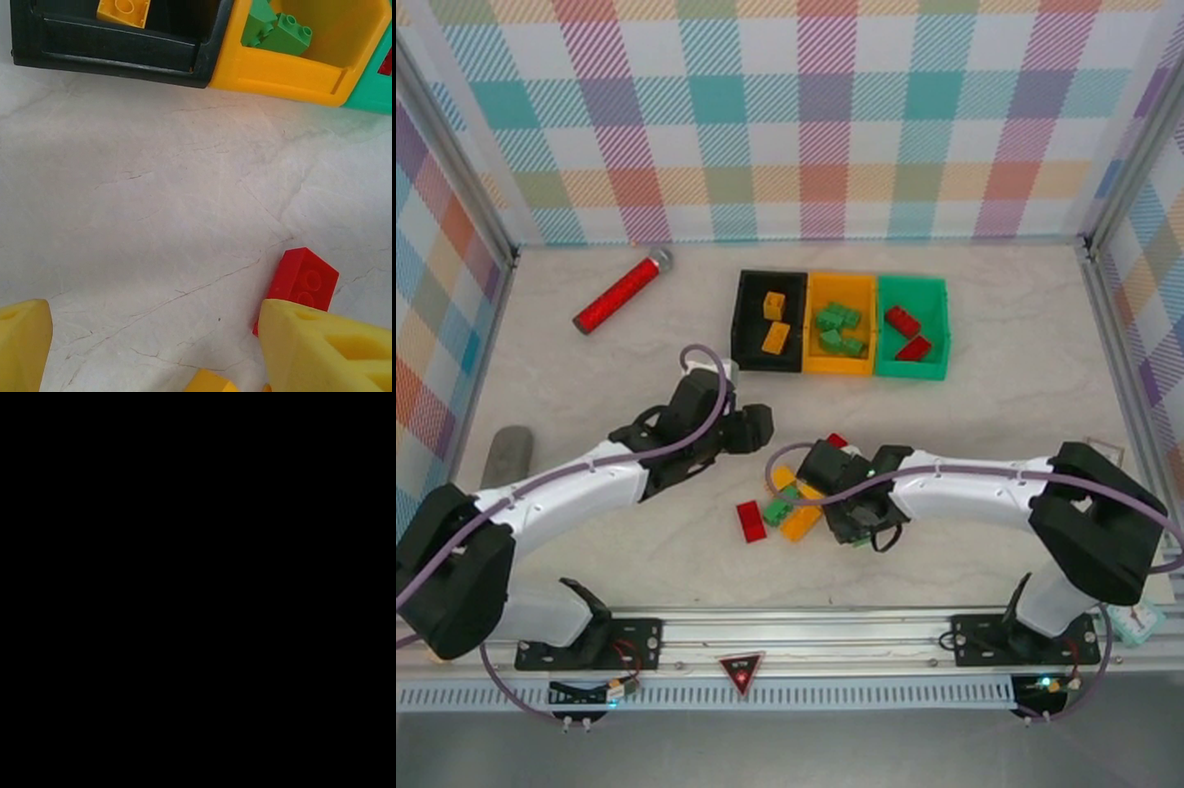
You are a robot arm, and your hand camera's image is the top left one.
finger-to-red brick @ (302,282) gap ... 0.147 m
